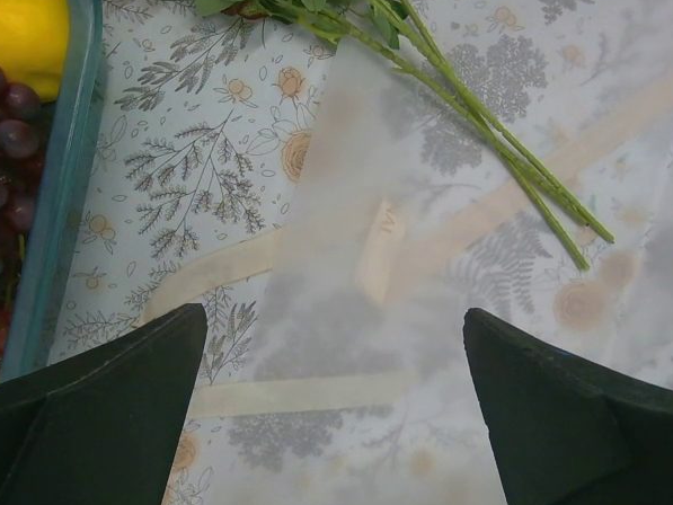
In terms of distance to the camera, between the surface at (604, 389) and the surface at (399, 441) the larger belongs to the surface at (399, 441).
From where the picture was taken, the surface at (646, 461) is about 62 mm away.
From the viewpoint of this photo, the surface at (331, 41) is 313 mm away.
